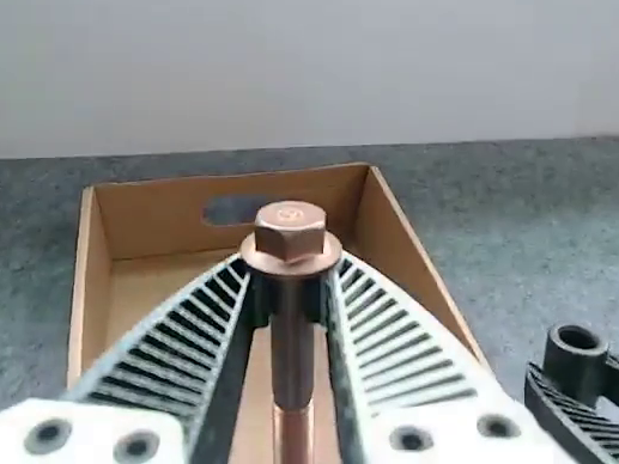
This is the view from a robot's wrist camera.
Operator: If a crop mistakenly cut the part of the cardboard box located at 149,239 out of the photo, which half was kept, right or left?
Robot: right
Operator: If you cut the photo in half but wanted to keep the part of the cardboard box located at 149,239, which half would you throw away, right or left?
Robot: right
